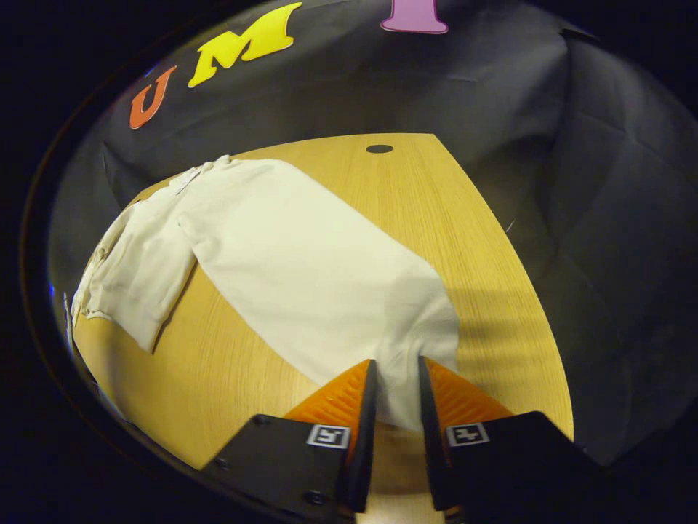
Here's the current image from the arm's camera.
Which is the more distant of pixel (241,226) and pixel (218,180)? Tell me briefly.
Of pixel (241,226) and pixel (218,180), the more distant from the viewpoint is pixel (218,180).
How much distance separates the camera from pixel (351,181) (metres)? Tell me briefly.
Relative to the camera, pixel (351,181) sits at a depth of 0.315 meters.
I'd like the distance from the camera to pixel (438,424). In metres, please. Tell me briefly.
The distance from the camera to pixel (438,424) is 0.066 meters.
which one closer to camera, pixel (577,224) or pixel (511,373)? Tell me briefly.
Between pixel (577,224) and pixel (511,373), the one that comes first in depth is pixel (511,373).
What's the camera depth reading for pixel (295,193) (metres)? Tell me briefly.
Relative to the camera, pixel (295,193) sits at a depth of 0.300 meters.
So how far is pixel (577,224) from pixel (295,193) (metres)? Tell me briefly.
The distance separating pixel (577,224) and pixel (295,193) is roughly 0.593 meters.
